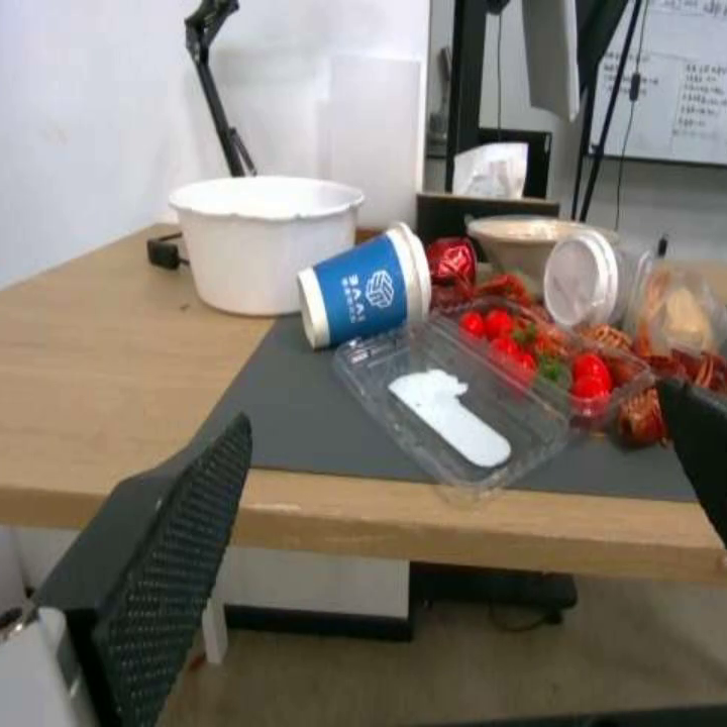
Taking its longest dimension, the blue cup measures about 12.2 centimeters.
